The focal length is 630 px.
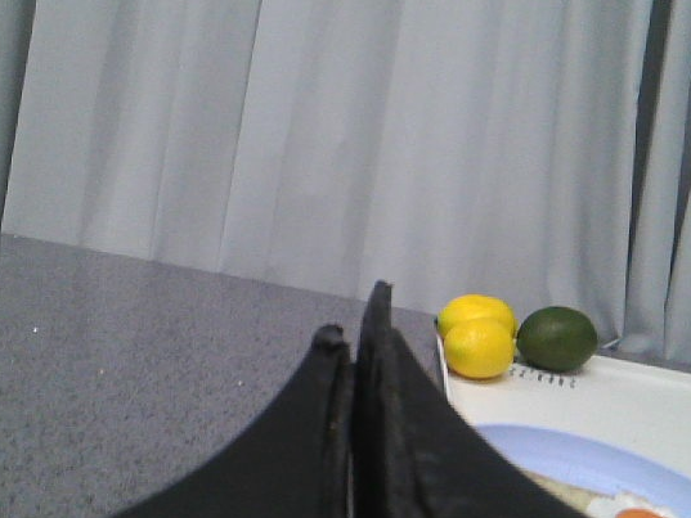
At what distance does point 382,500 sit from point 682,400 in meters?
0.676

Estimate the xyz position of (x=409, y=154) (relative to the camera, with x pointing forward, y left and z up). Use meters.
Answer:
(0.784, -0.081, 0.131)

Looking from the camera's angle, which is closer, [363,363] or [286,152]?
[363,363]

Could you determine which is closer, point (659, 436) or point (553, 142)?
point (659, 436)

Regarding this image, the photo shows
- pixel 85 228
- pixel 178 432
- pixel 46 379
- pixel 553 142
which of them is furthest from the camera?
pixel 85 228

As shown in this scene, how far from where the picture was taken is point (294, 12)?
2.492ft

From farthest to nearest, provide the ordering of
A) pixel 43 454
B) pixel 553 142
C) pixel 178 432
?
pixel 553 142 > pixel 178 432 > pixel 43 454

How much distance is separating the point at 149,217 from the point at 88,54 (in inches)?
8.39

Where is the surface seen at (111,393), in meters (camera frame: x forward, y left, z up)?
(0.464, 0.167, -0.096)

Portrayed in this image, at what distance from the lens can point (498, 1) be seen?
2.423 ft

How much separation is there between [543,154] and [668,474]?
0.439 meters

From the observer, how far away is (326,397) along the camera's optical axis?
91 millimetres

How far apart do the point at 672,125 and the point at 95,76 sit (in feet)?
2.307

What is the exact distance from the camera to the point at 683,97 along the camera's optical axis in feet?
2.399

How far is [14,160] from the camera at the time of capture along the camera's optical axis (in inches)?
32.10

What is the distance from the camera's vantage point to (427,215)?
2.613 ft

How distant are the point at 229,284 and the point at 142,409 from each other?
1.130ft

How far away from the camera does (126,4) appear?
0.778m

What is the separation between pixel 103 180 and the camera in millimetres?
823

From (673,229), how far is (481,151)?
0.839 feet

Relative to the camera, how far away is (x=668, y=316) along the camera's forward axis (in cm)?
79.9

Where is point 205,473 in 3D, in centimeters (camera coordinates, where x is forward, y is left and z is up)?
(7.0, 1.5, -2.3)

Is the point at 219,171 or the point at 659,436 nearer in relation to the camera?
the point at 659,436
